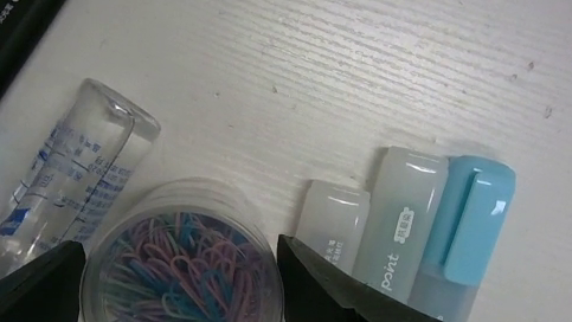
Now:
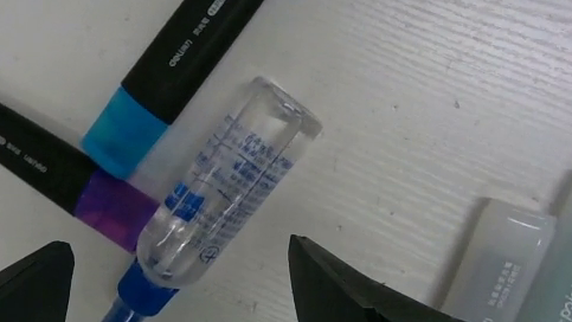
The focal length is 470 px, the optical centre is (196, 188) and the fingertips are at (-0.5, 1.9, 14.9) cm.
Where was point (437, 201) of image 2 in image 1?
[265, 187]
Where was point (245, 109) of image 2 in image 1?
[74, 112]
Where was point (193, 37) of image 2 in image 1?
out of view
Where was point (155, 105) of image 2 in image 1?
out of view
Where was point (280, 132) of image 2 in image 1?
[116, 137]
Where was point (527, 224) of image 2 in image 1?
[346, 201]
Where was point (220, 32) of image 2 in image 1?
[28, 20]
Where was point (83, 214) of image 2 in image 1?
out of view
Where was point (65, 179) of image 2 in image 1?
out of view
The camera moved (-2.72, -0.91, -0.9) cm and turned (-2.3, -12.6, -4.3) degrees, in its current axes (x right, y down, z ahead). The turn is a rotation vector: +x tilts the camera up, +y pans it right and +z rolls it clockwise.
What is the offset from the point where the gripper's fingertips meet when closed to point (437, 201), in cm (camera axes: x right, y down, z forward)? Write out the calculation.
In image 1: (265, 187)
Lens distortion: small
Corrected for the turn = (265, 187) rotated by (2.3, 12.6, 4.3) degrees = (377, 177)
Parallax in x = 377 - 437 = -60 px
Pixels from centre = 377 - 196 = 181 px
Depth = (focal length * move right - pixels from centre * move ahead) / parallax = (470 * (-2.72) - 181 * (-0.9)) / (-60) = (-1278.4 - (-162.9)) / (-60) = -1115.5 / (-60) = 18.6 cm
Right of the camera = (x - centre x) * depth / focal length = (437 - 196) * 18.6 / 470 = 9.5 cm
Down from the camera = (y - centre y) * depth / focal length = (201 - 188) * 18.6 / 470 = 0.5 cm
From the fingertips = (right, down, depth) - fingertips = (9.5, 0.5, 18.6) - (-0.5, 1.9, 14.9) = (10.0, -1.4, 3.7) cm
Would closing now pinch that exact spot? no
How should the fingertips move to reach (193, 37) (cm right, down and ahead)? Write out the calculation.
In image 1: out of view, so can't triangulate
Depth ≈ 18.1 cm
Right of the camera = (x - centre x) * depth / focal length = (193 - 196) * 18.1 / 470 = -0.1 cm
Down from the camera = (y - centre y) * depth / focal length = (37 - 188) * 18.1 / 470 = -5.8 cm
From the fingertips = (right, down, depth) - fingertips = (-0.1, -5.8, 18.1) - (-0.5, 1.9, 14.9) = (0.4, -7.7, 3.2) cm
Would closing now pinch that exact spot? no
